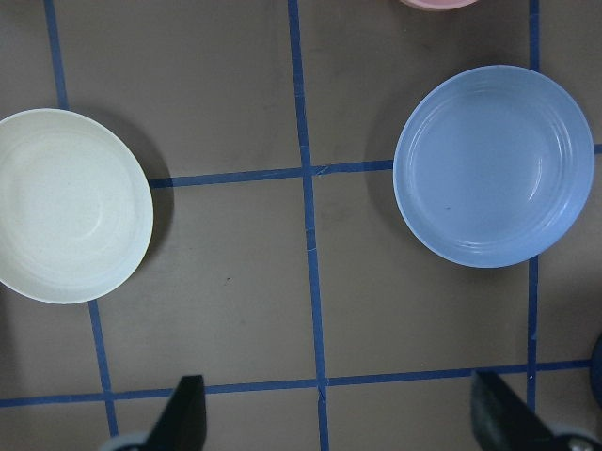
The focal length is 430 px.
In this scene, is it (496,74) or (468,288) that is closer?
(496,74)

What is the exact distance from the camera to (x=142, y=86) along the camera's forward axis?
1.470ft

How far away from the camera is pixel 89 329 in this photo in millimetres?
491

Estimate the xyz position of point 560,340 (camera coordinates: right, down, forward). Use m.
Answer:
(0.287, 0.134, 0.490)

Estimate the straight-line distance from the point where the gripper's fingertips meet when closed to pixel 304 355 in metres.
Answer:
0.347

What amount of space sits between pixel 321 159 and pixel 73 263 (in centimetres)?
29.1

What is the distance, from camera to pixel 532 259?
475mm

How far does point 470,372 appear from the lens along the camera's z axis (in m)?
0.497

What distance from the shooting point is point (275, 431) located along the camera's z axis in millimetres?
510

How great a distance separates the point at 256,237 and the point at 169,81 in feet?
0.606

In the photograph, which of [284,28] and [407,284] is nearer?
[284,28]

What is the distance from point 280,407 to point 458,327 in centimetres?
22.3

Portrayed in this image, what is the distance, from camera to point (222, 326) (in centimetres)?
48.9

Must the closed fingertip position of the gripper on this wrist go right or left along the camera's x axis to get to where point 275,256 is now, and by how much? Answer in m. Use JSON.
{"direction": "left", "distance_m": 0.045}

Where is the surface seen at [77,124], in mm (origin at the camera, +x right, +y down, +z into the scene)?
(-231, -99, 437)

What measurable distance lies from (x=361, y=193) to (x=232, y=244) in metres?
0.150

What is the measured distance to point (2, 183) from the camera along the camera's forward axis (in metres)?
0.458

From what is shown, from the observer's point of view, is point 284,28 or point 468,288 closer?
point 284,28

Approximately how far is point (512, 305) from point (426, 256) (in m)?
0.113

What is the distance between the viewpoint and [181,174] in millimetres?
462

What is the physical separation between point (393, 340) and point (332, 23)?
1.137 ft

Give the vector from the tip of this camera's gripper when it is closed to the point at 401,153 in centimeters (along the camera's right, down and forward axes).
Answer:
(8.5, -13.0, 28.1)

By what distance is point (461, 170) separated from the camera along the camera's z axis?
45.6 cm

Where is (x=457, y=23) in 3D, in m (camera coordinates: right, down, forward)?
(0.152, -0.201, 0.436)

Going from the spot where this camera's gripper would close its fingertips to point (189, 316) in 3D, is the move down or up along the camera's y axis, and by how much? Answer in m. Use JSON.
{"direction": "down", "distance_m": 0.045}
